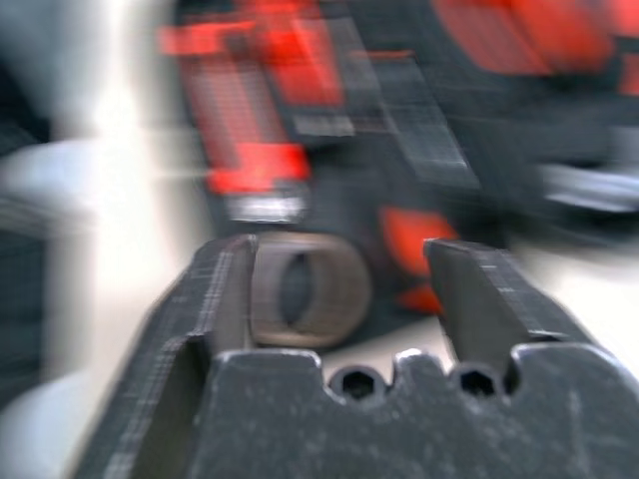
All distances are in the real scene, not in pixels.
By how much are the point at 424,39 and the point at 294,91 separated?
2.83 inches

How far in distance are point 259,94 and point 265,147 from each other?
0.030 m

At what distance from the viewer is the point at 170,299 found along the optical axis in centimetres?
6.8

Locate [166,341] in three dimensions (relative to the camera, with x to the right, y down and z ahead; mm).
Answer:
(-24, 17, 62)

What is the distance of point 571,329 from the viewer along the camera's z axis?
2.53 inches

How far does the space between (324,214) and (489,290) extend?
0.391 feet

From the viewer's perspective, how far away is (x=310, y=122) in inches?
7.80

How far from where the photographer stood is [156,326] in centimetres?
6.4

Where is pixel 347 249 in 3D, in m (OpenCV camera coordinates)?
(0.015, 0.006, 0.182)

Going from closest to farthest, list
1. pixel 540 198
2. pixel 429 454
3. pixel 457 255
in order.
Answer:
pixel 429 454 < pixel 457 255 < pixel 540 198

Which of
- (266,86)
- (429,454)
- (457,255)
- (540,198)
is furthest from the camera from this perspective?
(266,86)

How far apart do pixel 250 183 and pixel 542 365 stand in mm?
157

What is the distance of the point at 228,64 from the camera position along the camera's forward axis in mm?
210

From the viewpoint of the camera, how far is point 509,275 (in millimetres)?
74

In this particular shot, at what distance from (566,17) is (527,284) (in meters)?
0.190

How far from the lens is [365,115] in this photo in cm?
19.6

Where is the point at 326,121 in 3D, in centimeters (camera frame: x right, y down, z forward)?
(0.6, -5.8, 19.8)

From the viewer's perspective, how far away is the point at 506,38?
0.644 feet

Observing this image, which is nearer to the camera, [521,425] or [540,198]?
[521,425]

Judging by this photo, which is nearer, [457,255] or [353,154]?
[457,255]

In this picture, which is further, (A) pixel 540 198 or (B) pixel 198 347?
(A) pixel 540 198

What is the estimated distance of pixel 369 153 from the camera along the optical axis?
0.192 metres
